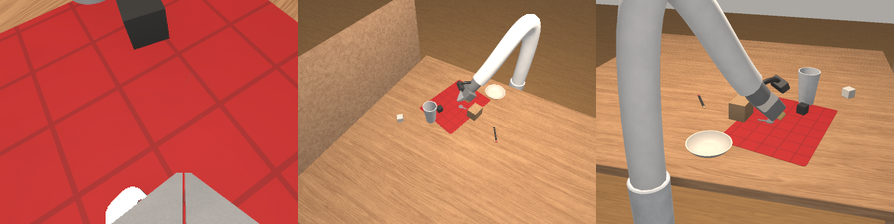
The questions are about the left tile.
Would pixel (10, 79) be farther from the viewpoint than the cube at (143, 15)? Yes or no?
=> yes
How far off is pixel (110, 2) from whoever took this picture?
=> Around 0.176m.
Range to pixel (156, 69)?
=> It's 0.142m away.
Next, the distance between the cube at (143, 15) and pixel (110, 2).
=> Estimated: 0.067m.
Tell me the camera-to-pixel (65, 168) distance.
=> It's 0.129m away.
